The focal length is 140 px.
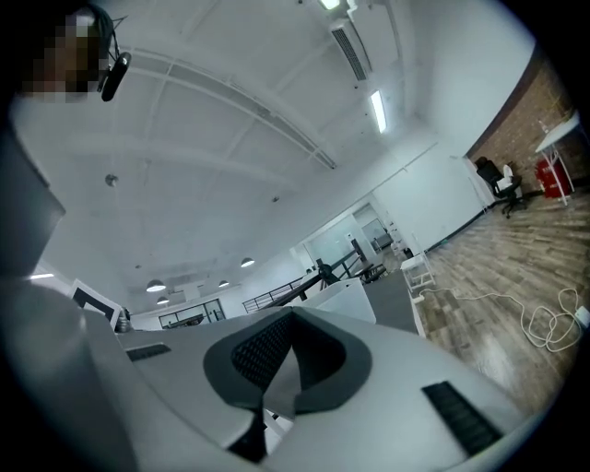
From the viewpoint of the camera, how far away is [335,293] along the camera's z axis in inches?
30.09

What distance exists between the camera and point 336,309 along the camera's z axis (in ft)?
1.719

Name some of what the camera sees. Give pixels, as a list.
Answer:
- basket [350,300]
